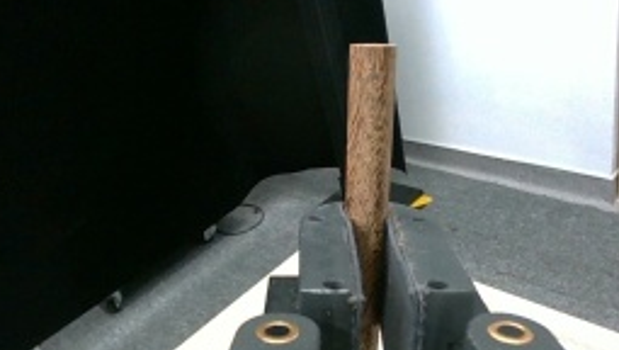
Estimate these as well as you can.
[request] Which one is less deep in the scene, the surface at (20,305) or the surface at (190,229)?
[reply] the surface at (20,305)
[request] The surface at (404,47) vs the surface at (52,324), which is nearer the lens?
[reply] the surface at (52,324)
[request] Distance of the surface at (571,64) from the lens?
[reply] approximately 1.44 m
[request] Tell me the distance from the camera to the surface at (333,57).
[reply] approximately 1.61 m
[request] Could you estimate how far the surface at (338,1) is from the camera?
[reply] approximately 1.58 m
